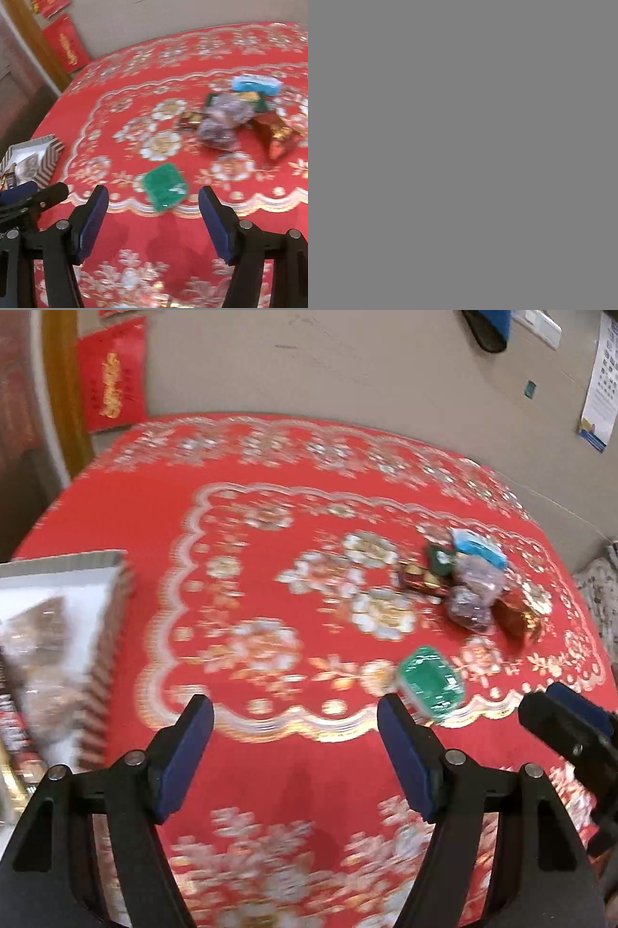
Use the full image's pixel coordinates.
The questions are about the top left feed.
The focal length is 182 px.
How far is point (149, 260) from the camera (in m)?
0.164
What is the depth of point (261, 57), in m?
0.310
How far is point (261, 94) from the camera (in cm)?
23.8
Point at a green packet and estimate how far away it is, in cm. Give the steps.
Pixel: (165, 186)
Opposite edges: (147, 197), (183, 176)
Size in pixels = sqrt((183 - 147)^2 + (197 - 176)^2) = 42 px
Physical size: about 4.6 cm
Distance from the camera = focal length * physical size / size in pixels = 182 * 4.6 / 42 = 19.9 cm
